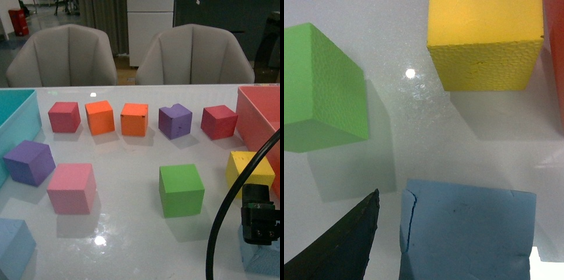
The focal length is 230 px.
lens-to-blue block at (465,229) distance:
10 centimeters.
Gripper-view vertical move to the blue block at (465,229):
Down.
